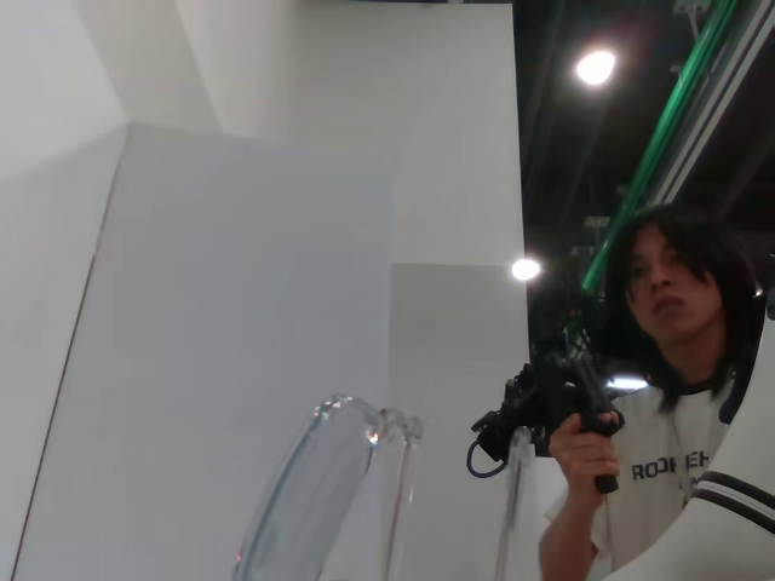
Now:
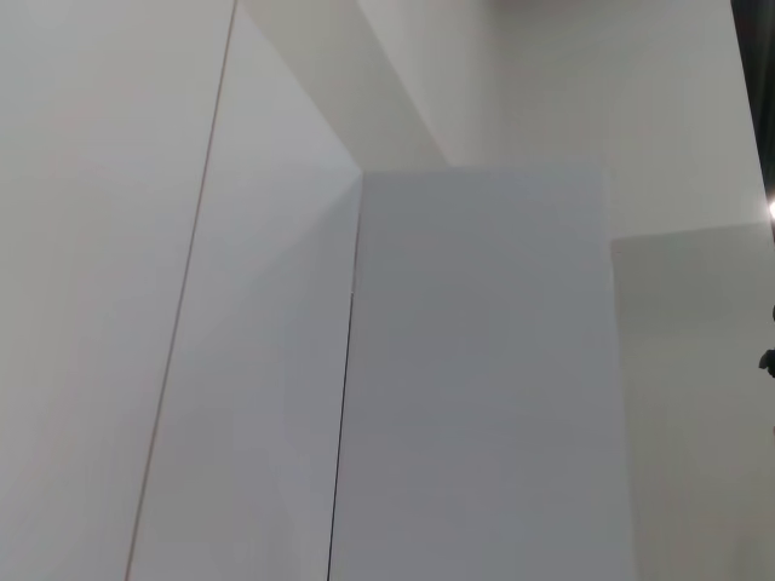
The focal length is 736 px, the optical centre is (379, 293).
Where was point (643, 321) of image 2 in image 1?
[402, 345]
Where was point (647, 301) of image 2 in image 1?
[407, 327]
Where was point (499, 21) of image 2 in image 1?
[300, 27]
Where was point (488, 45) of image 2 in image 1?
[287, 46]
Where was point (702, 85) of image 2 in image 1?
[481, 131]
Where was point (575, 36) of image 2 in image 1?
[372, 60]
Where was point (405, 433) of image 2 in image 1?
[135, 427]
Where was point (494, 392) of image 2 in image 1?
[250, 387]
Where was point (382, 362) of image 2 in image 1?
[119, 340]
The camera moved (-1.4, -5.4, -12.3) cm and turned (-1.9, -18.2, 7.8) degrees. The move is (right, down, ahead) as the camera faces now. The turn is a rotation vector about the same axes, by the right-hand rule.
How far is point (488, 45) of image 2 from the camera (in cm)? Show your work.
Same point in image 1: (287, 46)
Lens distortion: small
Corrected for the turn = (287, 46) rotated by (1.9, 18.2, -7.8) degrees = (487, 16)
Parallax in y = 16 - 45 = -29 px
Pixels from centre = 16 - 293 = -277 px
Depth = (focal length * move down - pixels from centre * move ahead) / parallax = (736 * (-5.4) - (-277) * (-12.3)) / (-29) = (-3974.4 - 3407.1) / (-29) = -7381.5 / (-29) = 254.5 cm
